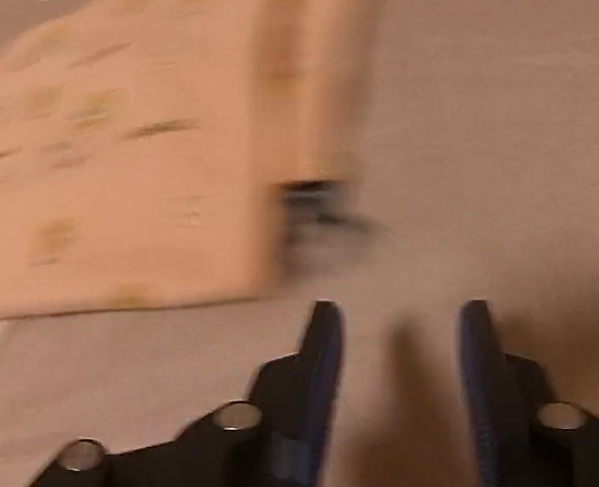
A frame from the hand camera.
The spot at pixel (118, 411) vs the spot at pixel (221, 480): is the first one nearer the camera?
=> Nope
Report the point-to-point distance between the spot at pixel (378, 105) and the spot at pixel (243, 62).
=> Around 2.8 inches
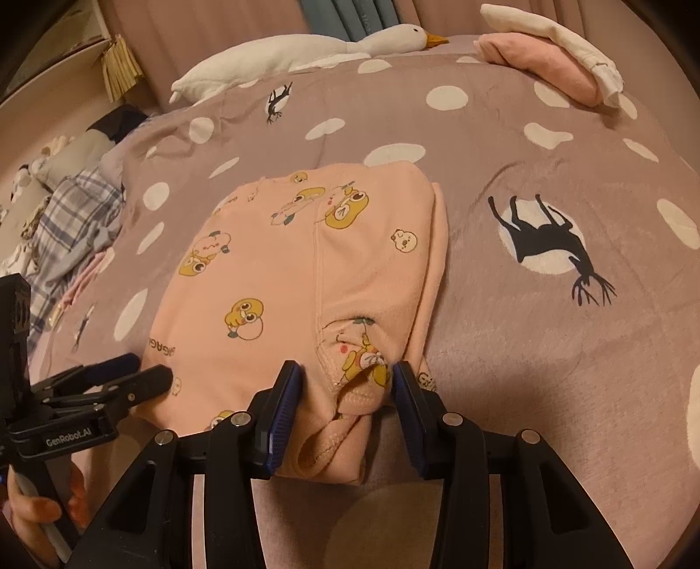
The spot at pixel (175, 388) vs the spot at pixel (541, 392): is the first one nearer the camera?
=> Nope
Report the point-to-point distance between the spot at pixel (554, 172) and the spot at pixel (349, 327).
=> Around 9.1 inches
